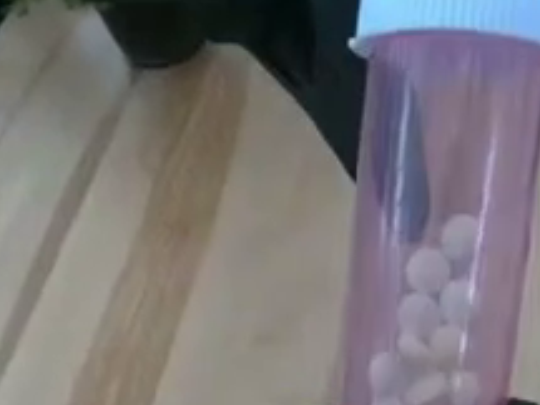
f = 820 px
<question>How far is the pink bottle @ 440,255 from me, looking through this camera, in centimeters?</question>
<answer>10.5 cm</answer>
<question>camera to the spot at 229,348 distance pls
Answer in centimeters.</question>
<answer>42.1 cm</answer>
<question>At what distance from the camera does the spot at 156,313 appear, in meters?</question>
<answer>0.448 m</answer>
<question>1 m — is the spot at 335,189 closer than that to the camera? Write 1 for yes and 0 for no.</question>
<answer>1</answer>
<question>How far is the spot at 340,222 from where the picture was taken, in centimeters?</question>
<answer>46.6 cm</answer>
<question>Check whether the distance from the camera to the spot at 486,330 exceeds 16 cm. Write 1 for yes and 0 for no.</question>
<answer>0</answer>
